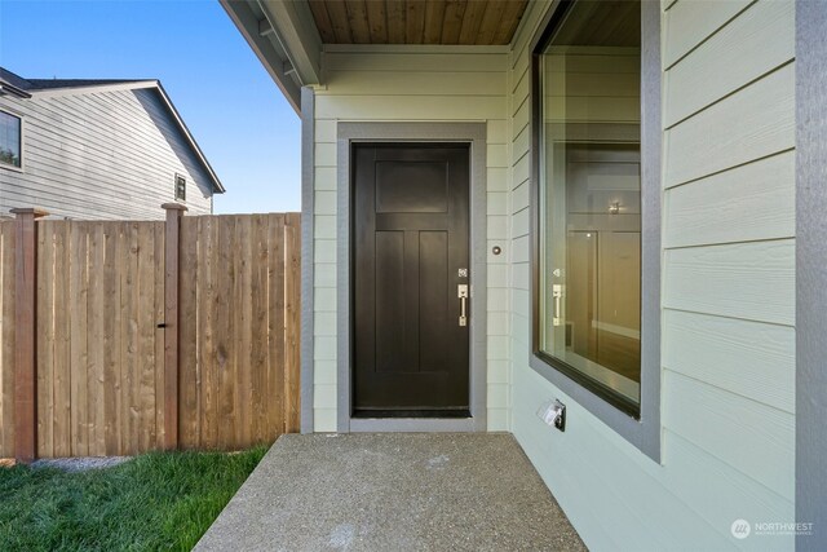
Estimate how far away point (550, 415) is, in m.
1.840
